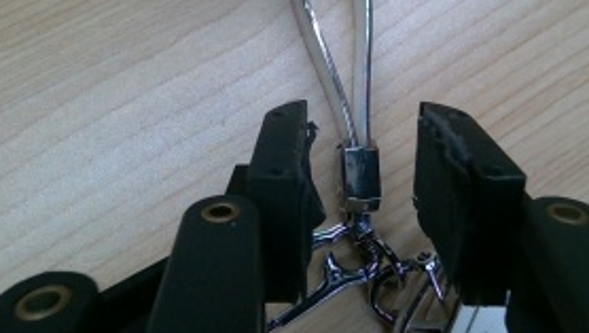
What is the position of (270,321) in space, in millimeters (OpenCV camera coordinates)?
(-6, 40, 124)

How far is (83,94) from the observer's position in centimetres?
12.9

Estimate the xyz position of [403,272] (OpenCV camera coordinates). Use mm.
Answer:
(29, 28, 123)

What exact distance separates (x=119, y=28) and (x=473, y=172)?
104mm

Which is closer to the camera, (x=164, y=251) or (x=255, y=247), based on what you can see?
(x=255, y=247)

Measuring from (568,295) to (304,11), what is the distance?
0.097 meters

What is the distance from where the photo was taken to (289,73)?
0.426ft

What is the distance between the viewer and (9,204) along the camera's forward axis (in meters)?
0.127

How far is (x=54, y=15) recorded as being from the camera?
5.12 inches

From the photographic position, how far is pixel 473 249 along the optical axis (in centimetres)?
7.8

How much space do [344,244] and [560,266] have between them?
70mm

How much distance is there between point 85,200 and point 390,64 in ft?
0.303

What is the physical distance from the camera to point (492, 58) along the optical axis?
5.16 inches

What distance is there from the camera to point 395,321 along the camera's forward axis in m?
0.123

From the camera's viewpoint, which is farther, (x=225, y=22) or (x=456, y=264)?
(x=225, y=22)

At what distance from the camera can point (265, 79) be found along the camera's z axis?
0.130 metres

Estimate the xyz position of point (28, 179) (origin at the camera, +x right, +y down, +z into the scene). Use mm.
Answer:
(-71, 3, 127)

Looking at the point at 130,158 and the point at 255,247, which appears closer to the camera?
the point at 255,247

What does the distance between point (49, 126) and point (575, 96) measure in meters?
0.150

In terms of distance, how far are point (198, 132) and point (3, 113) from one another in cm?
5.3

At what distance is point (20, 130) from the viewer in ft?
0.420
